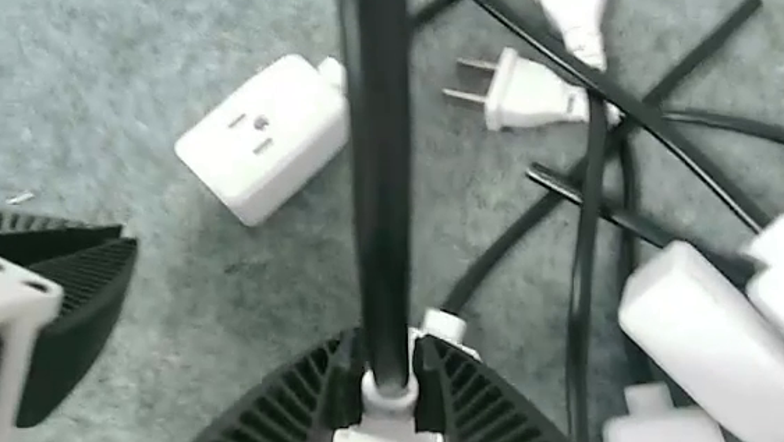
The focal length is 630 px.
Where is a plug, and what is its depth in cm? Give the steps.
Pixel: (273, 134)
Edges: (238, 90), (313, 175)
Size in pixels = sqrt((313 - 238)**2 + (175 - 90)**2) = 113 px
Physical size ~ 3.3 cm
Depth = focal length * physical size / size in pixels = 630 * 3.3 / 113 = 18.4 cm
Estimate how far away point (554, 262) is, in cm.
18.9
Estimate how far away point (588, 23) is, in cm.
18.8
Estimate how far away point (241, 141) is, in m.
0.187
